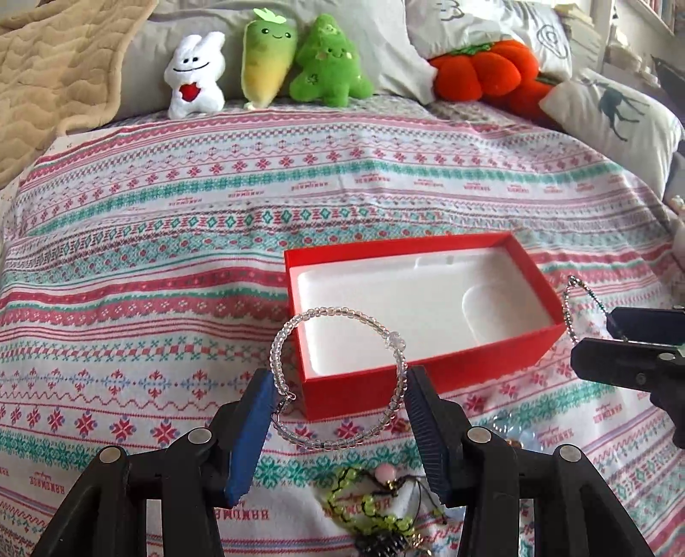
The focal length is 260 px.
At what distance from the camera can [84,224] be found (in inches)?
11.49

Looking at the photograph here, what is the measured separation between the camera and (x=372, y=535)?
0.441ft

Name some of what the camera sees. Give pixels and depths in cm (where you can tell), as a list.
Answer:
- clear bracelet [338,312]
- orange plush pumpkin [484,73]: 58.8 cm
- tan blanket [56,64]
- bedspread [150,266]: 24.7 cm
- yellow-green bead string [368,510]
- red box [471,364]: 17.4 cm

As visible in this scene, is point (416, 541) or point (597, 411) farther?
point (597, 411)

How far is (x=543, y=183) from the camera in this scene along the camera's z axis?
1.255 ft

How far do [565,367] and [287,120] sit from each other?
0.441m

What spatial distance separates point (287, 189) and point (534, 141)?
0.401m

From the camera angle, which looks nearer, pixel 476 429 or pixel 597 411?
pixel 476 429

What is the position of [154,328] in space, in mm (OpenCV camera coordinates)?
(-140, 30, 204)

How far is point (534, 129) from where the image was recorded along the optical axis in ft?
1.348

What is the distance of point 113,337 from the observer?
196mm

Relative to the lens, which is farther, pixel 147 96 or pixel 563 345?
pixel 147 96

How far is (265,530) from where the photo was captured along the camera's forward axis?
13.1 centimetres

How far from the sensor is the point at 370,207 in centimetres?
30.6

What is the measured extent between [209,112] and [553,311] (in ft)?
2.045

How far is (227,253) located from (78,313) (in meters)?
0.156

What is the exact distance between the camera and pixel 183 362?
18.8 cm

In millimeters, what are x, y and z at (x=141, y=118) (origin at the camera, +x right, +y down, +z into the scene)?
(-442, -370, 512)
